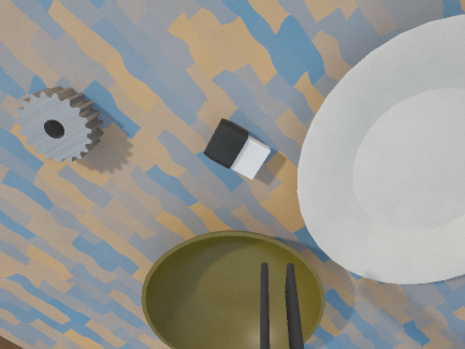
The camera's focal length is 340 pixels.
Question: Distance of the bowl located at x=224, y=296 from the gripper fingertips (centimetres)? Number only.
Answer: 12.1

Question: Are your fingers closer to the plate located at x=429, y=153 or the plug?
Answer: plug

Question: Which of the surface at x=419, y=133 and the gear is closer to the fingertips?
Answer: surface at x=419, y=133

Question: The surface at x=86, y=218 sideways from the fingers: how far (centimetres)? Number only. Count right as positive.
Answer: -13.5

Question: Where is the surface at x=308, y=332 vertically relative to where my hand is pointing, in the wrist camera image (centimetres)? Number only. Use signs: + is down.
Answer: +9.6

